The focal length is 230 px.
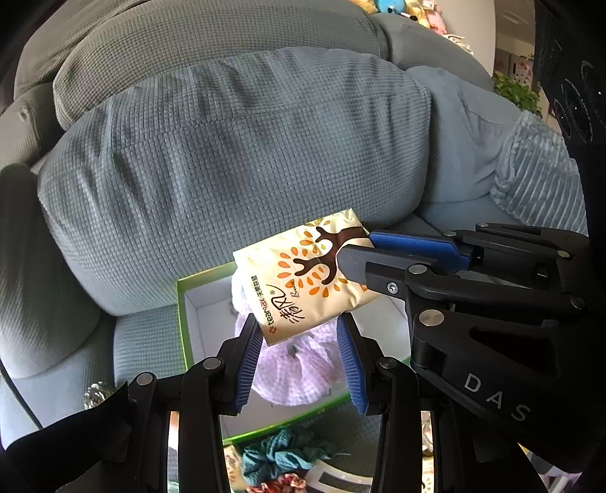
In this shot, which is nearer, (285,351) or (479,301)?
(479,301)

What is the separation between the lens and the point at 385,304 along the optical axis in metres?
0.311

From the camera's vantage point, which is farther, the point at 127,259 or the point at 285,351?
the point at 127,259

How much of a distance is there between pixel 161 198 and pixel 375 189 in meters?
0.289

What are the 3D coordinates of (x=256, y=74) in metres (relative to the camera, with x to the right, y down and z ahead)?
(-0.059, -0.246, 0.238)

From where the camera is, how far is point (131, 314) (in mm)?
312

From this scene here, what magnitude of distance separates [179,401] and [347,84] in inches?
14.40

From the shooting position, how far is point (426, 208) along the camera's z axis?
507mm

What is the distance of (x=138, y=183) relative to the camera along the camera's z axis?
0.656ft

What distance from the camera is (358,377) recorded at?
7.1 centimetres

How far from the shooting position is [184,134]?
0.206 meters

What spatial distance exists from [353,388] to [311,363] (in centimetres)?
11.6

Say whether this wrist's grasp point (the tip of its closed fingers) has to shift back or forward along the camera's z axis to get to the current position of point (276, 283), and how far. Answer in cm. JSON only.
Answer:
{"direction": "back", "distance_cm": 2.0}

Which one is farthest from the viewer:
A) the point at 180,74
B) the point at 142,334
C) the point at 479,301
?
the point at 142,334

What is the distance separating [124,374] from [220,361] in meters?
0.313

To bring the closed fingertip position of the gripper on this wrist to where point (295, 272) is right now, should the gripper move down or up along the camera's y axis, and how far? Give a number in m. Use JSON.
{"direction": "up", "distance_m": 0.028}

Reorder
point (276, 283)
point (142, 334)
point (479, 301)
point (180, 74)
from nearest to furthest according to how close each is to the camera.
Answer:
point (479, 301)
point (276, 283)
point (180, 74)
point (142, 334)

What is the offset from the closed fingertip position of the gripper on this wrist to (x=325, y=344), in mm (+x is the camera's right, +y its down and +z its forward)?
(22, 40, 64)

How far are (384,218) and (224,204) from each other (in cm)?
25.8

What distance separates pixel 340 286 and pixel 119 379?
1.163 feet

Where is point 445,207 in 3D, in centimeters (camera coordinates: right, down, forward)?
(36.8, -13.1, 50.2)

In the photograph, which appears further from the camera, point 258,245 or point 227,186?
point 227,186

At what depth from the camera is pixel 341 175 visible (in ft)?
0.956

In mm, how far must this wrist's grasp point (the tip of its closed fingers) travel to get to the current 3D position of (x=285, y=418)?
164

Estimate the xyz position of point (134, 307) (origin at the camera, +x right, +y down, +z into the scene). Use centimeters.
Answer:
(-24.7, 7.2, 27.7)

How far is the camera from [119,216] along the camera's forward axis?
7.73 inches

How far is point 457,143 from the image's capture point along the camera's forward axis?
15.00 inches
